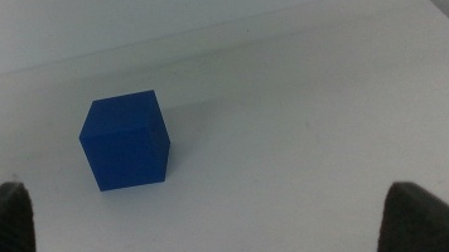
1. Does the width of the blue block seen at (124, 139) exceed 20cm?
no
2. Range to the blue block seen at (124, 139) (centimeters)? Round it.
It's 40cm away.
